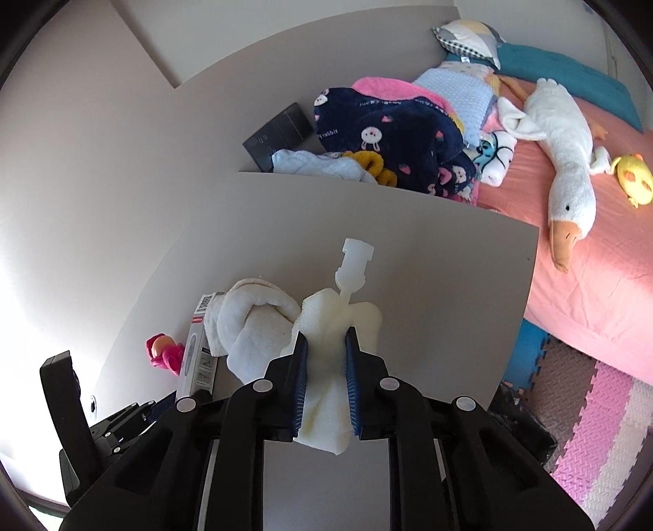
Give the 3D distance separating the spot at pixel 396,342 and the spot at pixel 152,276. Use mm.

~425 millimetres

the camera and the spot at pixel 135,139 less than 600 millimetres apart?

yes

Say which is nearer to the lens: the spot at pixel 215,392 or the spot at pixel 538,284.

the spot at pixel 215,392

